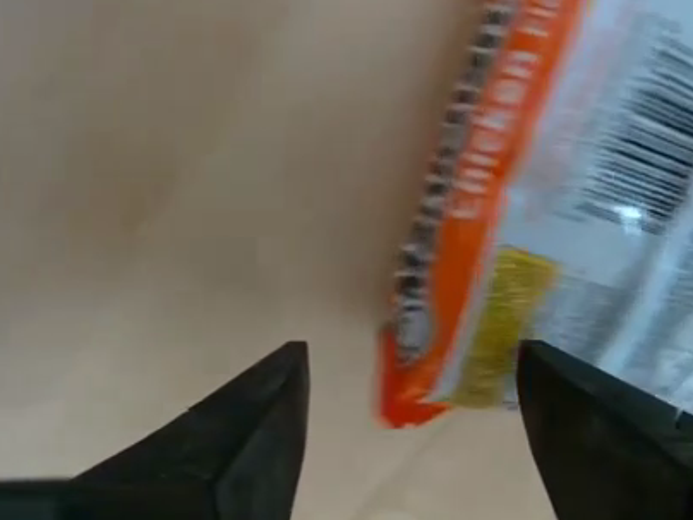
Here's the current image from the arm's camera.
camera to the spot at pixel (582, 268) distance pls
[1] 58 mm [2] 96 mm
2
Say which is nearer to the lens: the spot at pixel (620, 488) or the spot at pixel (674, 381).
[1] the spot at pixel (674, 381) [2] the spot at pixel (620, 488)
2
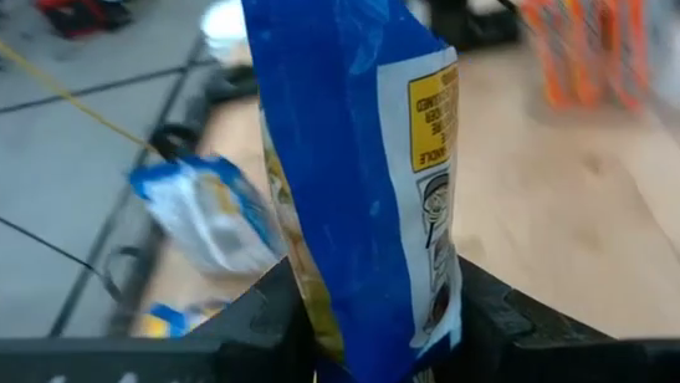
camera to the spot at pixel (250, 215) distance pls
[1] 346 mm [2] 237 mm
1
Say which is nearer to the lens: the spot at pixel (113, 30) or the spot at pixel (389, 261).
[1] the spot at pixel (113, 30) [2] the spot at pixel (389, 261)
2
